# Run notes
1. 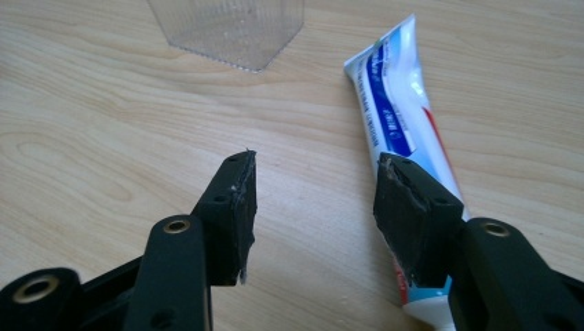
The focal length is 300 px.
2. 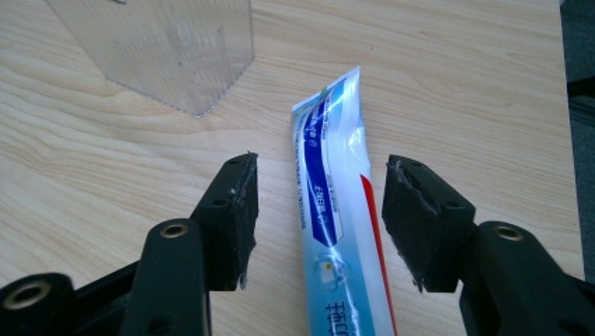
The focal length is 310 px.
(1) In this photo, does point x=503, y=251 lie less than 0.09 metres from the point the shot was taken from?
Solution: Yes.
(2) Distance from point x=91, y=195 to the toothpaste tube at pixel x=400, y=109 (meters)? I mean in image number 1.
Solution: 0.191 metres.
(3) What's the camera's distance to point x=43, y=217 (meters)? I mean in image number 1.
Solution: 0.176 metres.
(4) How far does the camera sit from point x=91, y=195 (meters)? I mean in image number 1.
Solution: 0.182 metres.
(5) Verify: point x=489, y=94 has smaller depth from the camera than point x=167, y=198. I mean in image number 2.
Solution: No.
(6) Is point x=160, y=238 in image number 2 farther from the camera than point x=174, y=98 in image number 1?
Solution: No.
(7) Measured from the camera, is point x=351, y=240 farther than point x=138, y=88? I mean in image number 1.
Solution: No.
